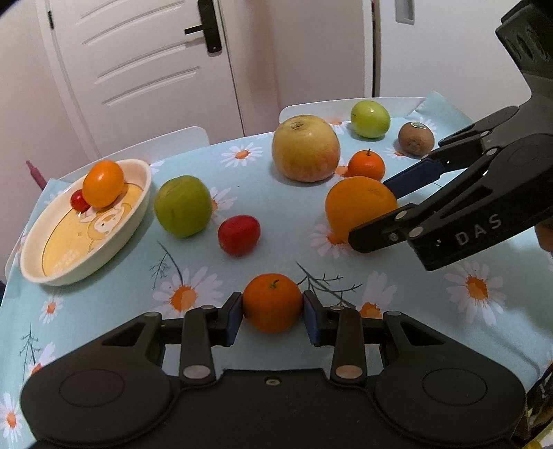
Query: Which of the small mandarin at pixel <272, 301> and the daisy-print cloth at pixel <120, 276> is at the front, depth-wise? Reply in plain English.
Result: Looking at the small mandarin at pixel <272, 301> and the daisy-print cloth at pixel <120, 276>, the camera sits closer to the small mandarin.
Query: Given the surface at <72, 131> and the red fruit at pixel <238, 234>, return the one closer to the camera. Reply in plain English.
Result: Weighing the surface at <72, 131> against the red fruit at pixel <238, 234> for camera distance, the nearer is the red fruit at pixel <238, 234>.
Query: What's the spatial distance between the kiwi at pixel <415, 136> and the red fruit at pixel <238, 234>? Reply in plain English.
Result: The straight-line distance between the kiwi at pixel <415, 136> and the red fruit at pixel <238, 234> is 24.3 centimeters.
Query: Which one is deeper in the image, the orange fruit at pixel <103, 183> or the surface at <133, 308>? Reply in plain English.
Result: Of the two, the surface at <133, 308> and the orange fruit at pixel <103, 183>, the farther is the orange fruit at pixel <103, 183>.
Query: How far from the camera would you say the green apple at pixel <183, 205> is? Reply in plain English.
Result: In camera coordinates, the green apple at pixel <183, 205> has a depth of 20.0 centimeters.
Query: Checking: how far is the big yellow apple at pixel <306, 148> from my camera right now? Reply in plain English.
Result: The image puts the big yellow apple at pixel <306, 148> at a depth of 22.8 centimeters.
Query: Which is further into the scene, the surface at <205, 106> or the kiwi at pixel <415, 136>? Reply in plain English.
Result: Comparing the surface at <205, 106> with the kiwi at pixel <415, 136>, the object at greater depth is the surface at <205, 106>.
